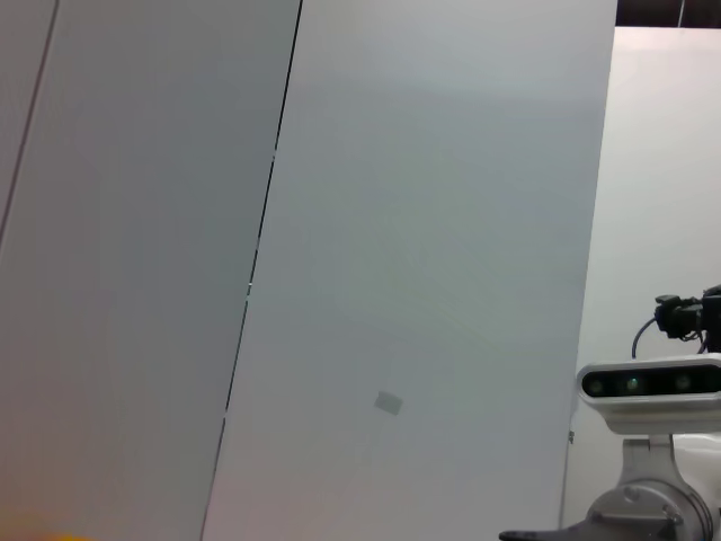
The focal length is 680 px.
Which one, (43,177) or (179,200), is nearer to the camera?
(43,177)

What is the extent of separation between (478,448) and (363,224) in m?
0.299

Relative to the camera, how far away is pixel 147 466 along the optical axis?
27.29 inches

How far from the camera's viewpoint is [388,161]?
34.09 inches

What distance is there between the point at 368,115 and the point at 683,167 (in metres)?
0.914

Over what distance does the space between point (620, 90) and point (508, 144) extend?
0.854m

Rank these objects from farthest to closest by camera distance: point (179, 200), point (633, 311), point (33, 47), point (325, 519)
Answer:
point (633, 311) > point (325, 519) > point (179, 200) > point (33, 47)

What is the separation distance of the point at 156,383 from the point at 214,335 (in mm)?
117

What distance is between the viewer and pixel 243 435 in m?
0.835

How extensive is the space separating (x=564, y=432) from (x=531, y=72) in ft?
1.426

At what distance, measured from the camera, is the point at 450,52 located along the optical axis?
2.880 ft

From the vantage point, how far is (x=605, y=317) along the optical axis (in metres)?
1.441

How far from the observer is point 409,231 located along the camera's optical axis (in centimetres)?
84.5

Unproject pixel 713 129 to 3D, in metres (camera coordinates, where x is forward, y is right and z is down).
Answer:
(1.495, 0.777, -0.312)

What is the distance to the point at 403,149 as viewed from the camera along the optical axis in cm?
86.5

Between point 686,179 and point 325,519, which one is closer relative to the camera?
point 325,519

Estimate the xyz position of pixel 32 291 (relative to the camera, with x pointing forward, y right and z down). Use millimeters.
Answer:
(524, -243, 13)

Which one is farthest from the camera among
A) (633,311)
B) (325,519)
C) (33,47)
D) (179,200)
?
(633,311)

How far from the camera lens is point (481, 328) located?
31.87 inches

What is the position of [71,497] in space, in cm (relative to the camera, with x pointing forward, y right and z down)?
(58.9, -23.9, 19.1)

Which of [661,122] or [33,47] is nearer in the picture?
[33,47]

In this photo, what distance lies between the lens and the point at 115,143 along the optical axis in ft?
1.966

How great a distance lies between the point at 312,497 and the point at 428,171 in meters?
0.417
